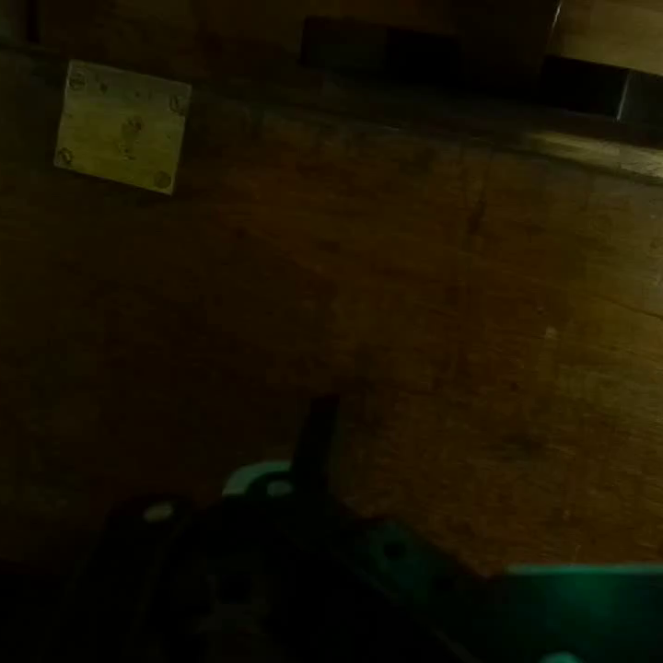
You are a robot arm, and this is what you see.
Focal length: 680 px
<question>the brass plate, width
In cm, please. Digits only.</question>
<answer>7.8</answer>
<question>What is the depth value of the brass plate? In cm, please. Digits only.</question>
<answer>41.1</answer>
